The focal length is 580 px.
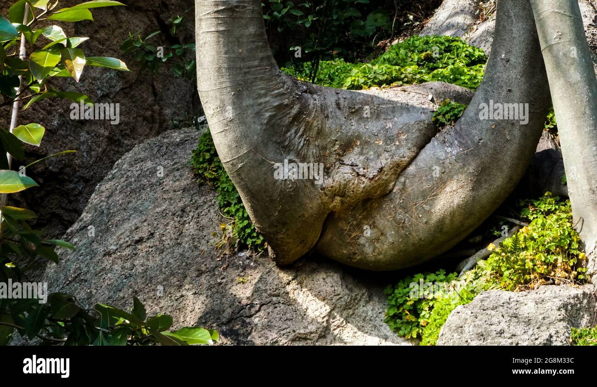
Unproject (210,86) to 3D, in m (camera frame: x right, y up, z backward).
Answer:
(-0.71, 0.86, -4.63)

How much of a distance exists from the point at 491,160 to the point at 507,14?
4.18 feet

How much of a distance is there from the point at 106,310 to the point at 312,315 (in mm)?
2381

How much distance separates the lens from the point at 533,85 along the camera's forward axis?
498 centimetres

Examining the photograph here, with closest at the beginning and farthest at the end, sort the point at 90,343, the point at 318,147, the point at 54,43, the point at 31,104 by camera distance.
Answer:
1. the point at 54,43
2. the point at 90,343
3. the point at 318,147
4. the point at 31,104

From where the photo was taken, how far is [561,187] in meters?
5.09

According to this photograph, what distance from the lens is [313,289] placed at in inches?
209

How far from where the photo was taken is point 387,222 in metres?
5.10

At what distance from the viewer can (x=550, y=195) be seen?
5148mm

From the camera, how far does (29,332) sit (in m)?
3.01

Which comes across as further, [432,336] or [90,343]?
[432,336]

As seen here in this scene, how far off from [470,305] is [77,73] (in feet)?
9.85

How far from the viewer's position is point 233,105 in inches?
183

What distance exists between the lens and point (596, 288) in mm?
4086

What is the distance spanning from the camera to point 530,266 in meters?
4.29

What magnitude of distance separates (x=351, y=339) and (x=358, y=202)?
47.6 inches

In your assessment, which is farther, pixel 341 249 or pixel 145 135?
pixel 145 135

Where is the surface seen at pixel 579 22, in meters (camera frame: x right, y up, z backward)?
(2.15, 1.31, -4.43)

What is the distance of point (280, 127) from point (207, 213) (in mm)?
1693

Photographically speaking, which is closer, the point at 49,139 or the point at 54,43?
the point at 54,43

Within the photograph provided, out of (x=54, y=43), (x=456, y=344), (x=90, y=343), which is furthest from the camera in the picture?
(x=456, y=344)

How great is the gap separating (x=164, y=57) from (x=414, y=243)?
3653mm

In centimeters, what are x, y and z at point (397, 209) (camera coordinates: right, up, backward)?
(87, -14, -506)
